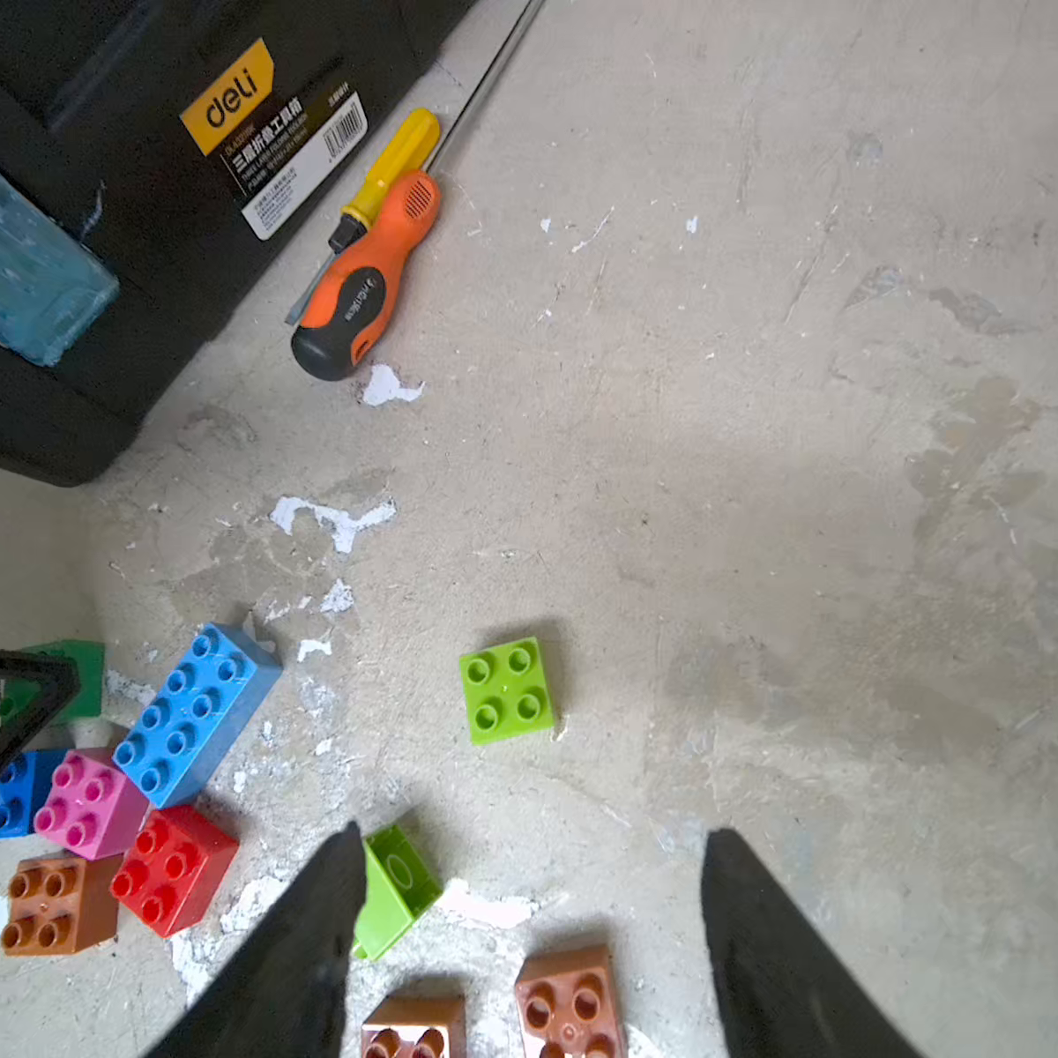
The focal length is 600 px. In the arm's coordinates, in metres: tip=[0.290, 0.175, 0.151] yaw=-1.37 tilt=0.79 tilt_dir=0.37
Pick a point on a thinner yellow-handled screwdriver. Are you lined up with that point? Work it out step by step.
Thinner yellow-handled screwdriver: pixel (394, 166)
Where the gripper would land, going straight down: (593, 790)
Offset right in the picture ≈ -0.092 m
Offset up in the picture ≈ 0.279 m
Picture right, in the arm's axes = (cos(yaw), sin(yaw)) = (cos(-1.37), sin(-1.37)) = (0.199, -0.980)
Picture up, in the arm's axes = (-sin(yaw), cos(yaw)) = (0.980, 0.199)
Move = offset right * picture right + offset up * picture up = -0.092 * (0.199, -0.980) + 0.279 * (0.980, 0.199) = (0.255, 0.146) m
New position = tip + move = (0.290, 0.175) + (0.255, 0.146) = (0.545, 0.321) m
Length of the move = sqrt(0.255^2 + 0.146^2) = 0.294 m
Lined up (within 0.02 m)? 0.294 >= 0.02, so no
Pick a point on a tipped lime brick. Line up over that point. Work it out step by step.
Tipped lime brick: pixel (398, 889)
Where the gripper would land, going straight down: (593, 790)
Offset right in the picture ≈ -0.065 m
Offset up in the picture ≈ -0.029 m
Picture right, in the arm's axes = (cos(yaw), sin(yaw)) = (cos(-1.37), sin(-1.37)) = (0.199, -0.980)
Picture up, in the arm's axes = (-sin(yaw), cos(yaw)) = (0.980, 0.199)
Move = offset right * picture right + offset up * picture up = -0.065 * (0.199, -0.980) + (-0.029) * (0.980, 0.199) = (-0.041, 0.058) m
New position = tip + move = (0.290, 0.175) + (-0.041, 0.058) = (0.249, 0.233) m
Length of the move = sqrt((-0.041)^2 + 0.058^2) = 0.071 m
Lined up before the move (within 0.02 m)? 0.071 >= 0.02, so no
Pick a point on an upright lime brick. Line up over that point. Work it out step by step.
Upright lime brick: pixel (506, 689)
Where the gripper would land, going straight down: (593, 790)
Offset right in the picture ≈ -0.030 m
Offset up in the picture ≈ 0.035 m
Picture right, in the arm's axes = (cos(yaw), sin(yaw)) = (cos(-1.37), sin(-1.37)) = (0.199, -0.980)
Picture up, in the arm's axes = (-sin(yaw), cos(yaw)) = (0.980, 0.199)
Move = offset right * picture right + offset up * picture up = -0.030 * (0.199, -0.980) + 0.035 * (0.980, 0.199) = (0.028, 0.036) m
New position = tip + move = (0.290, 0.175) + (0.028, 0.036) = (0.318, 0.211) m
Length of the move = sqrt(0.028^2 + 0.036^2) = 0.046 m
Lined up before the move (within 0.02 m)? 0.046 >= 0.02, so no
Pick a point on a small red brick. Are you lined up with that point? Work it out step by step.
Small red brick: pixel (173, 867)
Where the gripper would land, going straight down: (593, 790)
Offset right in the picture ≈ -0.160 m
Offset up in the picture ≈ -0.027 m
Picture right, in the arm's axes = (cos(yaw), sin(yaw)) = (cos(-1.37), sin(-1.37)) = (0.199, -0.980)
Picture up, in the arm's axes = (-sin(yaw), cos(yaw)) = (0.980, 0.199)
Move = offset right * picture right + offset up * picture up = -0.160 * (0.199, -0.980) + (-0.027) * (0.980, 0.199) = (-0.058, 0.151) m
New position = tip + move = (0.290, 0.175) + (-0.058, 0.151) = (0.232, 0.326) m
Length of the move = sqrt((-0.058)^2 + 0.151^2) = 0.162 m
Lined up (within 0.02 m)? 0.162 >= 0.02, so no
